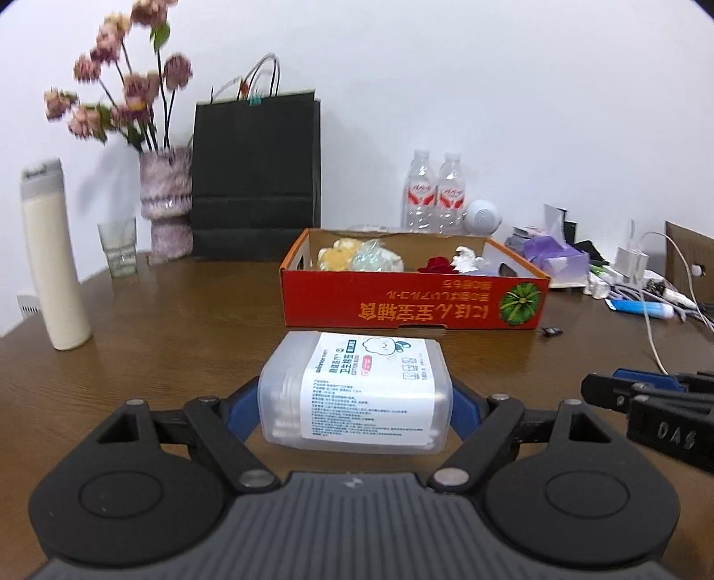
Between the spot at pixel (456, 552) and the cotton-swab box at pixel (357, 392), which is at greater depth?
cotton-swab box at pixel (357, 392)

which is nearer, the spot at pixel (467, 126) or the spot at pixel (106, 255)
spot at pixel (106, 255)

Tell me the distance from the camera to the spot at pixel (199, 170). (Unit: inches)
22.7

Relative to the camera, is the spot at pixel (257, 34) nearer than the spot at pixel (447, 332)? (Y/N)
N

